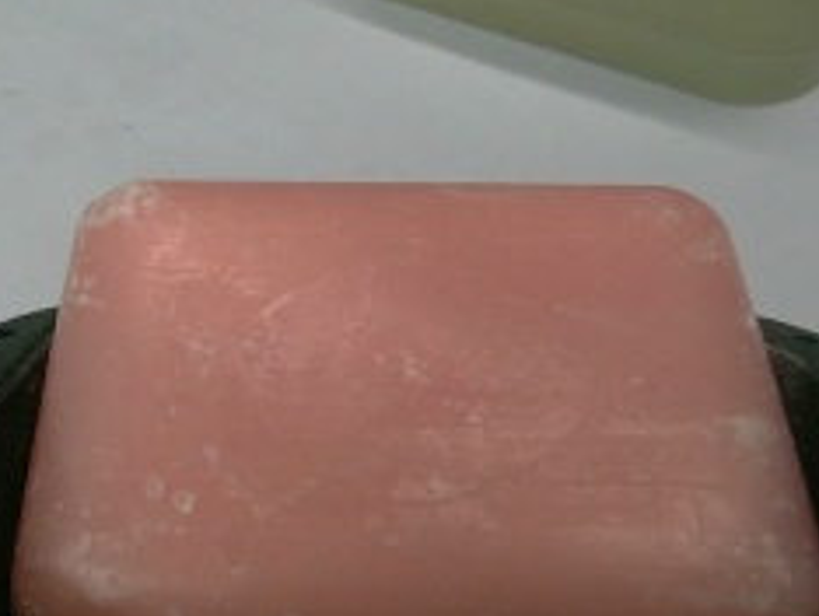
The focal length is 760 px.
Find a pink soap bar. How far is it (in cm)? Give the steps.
Position in the image: (414, 442)
Endpoints: (41, 423), (787, 432)
Span in the image = √((787 - 41)² + (432 - 423)²) = 746 px
True span ≈ 7.2 cm
Distance = focal length · true span / span in the image = 760 · 7.2 / 746 = 7.3 cm
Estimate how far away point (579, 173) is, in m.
0.163
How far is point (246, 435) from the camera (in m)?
0.071
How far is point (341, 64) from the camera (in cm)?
18.8
